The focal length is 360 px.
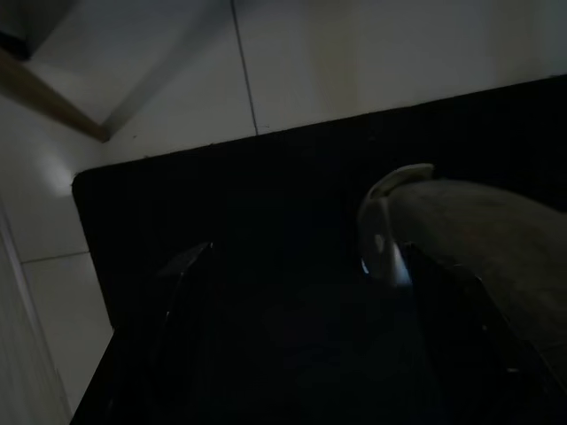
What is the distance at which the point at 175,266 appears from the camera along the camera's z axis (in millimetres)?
88

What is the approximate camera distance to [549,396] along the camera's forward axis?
0.062 meters

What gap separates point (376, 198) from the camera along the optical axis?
1.159ft

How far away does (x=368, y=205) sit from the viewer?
1.186 feet

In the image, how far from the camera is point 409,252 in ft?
0.364

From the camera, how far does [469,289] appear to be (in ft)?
0.260

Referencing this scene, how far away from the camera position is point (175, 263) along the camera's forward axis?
0.296ft

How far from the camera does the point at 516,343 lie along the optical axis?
0.223 ft

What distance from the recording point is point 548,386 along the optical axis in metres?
0.062
